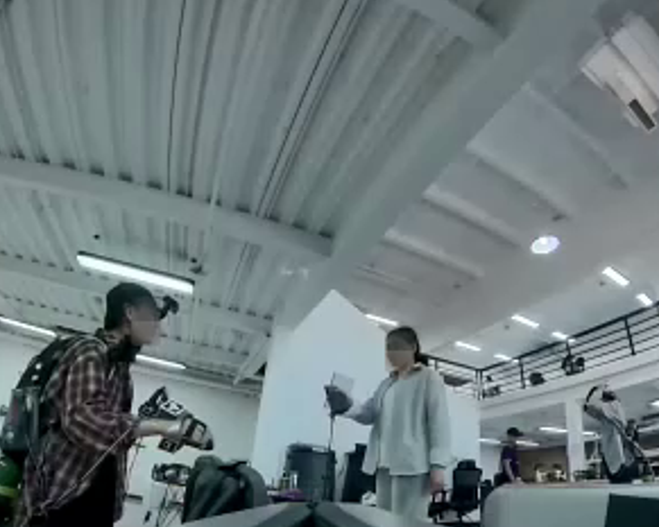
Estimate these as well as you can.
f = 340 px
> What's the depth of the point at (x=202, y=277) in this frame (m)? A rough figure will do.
3.7
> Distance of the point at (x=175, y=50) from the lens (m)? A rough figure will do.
1.7
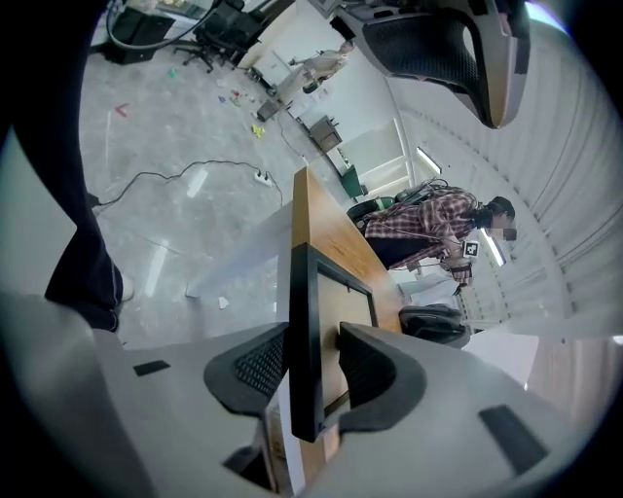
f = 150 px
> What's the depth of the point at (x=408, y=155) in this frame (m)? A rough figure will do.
3.7
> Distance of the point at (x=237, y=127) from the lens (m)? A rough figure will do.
1.1
